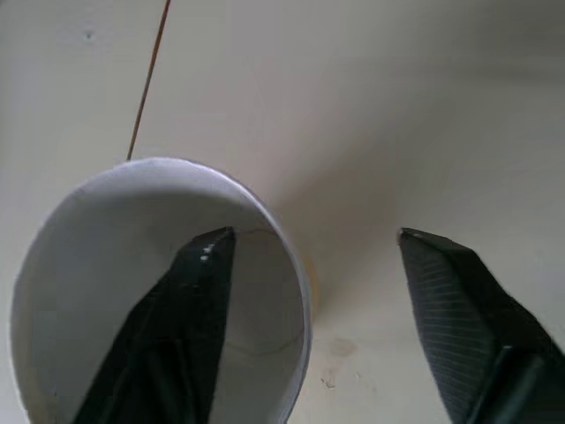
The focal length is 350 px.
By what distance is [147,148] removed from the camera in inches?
6.34

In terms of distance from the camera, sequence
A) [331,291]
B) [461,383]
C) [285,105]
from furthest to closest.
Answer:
[285,105], [331,291], [461,383]

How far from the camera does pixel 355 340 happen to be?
122 mm

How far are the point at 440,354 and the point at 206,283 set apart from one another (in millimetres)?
54

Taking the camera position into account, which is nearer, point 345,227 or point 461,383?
point 461,383

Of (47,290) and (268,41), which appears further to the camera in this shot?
(268,41)

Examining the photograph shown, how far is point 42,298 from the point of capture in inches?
3.12

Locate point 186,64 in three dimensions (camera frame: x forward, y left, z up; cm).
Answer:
(16.0, 4.4, 6.9)

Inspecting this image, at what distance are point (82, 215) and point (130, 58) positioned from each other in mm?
118

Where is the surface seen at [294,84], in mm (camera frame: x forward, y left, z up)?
(149, -6, 55)

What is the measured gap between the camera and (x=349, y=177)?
0.457 feet

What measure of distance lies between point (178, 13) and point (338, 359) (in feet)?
0.550

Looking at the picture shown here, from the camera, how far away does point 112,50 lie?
0.169 metres

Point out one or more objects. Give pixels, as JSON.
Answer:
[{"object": "cup", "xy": [80, 265]}]

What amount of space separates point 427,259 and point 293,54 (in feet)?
0.355

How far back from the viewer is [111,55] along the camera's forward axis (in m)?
0.168

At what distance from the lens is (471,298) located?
2.53 inches

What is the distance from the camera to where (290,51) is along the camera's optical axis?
0.150m
